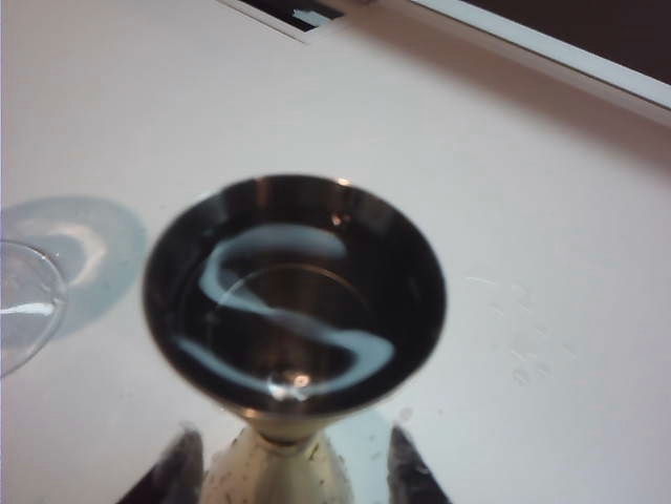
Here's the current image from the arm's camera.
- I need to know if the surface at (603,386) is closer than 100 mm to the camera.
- Nope
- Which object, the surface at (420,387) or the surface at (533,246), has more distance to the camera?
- Looks like the surface at (533,246).
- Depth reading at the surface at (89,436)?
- It's about 165 mm away.
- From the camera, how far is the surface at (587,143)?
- I'd say 342 mm.
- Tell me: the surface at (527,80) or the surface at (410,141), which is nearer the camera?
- The surface at (410,141) is the nearer one.
